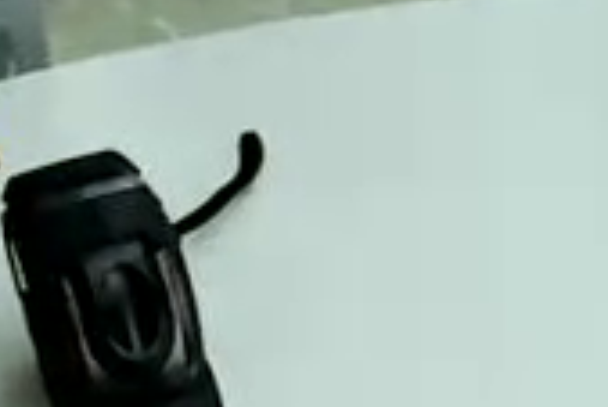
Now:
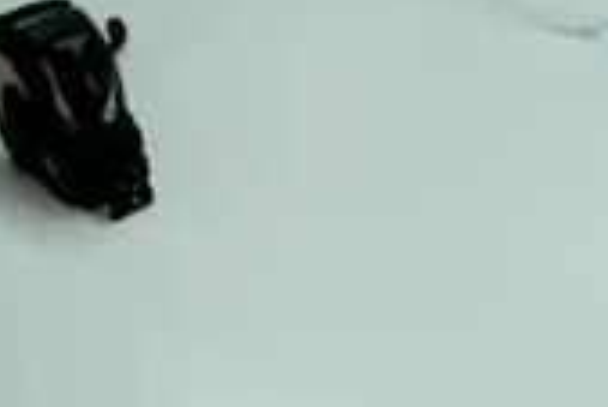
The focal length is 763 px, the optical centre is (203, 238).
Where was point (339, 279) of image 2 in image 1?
out of view
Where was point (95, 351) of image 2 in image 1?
out of view
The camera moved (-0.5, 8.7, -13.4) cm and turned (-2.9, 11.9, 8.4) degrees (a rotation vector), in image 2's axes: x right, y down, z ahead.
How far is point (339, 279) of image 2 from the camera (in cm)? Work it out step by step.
In image 1: out of view, so can't triangulate
Depth by eye ≈ 28.4 cm
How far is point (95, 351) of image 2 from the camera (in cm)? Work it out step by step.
In image 1: out of view, so can't triangulate
Depth by eye ≈ 26.4 cm
